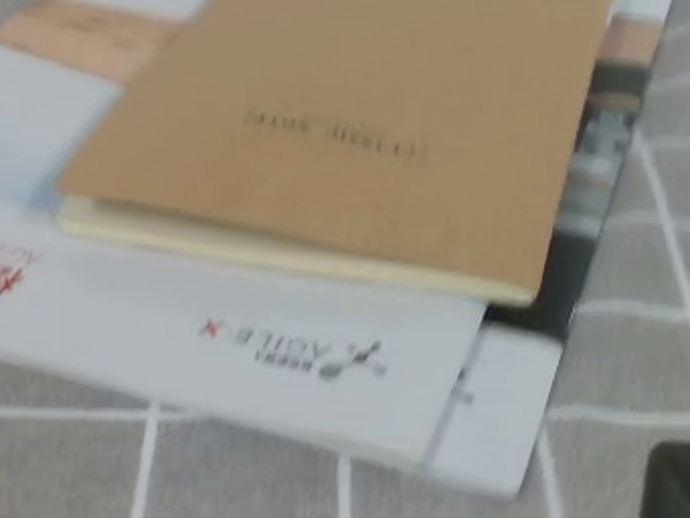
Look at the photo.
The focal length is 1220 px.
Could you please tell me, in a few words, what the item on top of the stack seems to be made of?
It seems to be paper.
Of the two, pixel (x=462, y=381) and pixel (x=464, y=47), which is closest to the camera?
pixel (x=462, y=381)
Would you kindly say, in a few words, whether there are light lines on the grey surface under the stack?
Yes, there are.
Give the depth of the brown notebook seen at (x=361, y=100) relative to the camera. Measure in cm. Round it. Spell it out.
thirty-nine centimetres
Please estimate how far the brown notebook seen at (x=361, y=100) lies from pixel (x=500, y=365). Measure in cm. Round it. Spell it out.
eleven centimetres
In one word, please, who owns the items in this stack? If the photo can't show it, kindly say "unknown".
Unknown
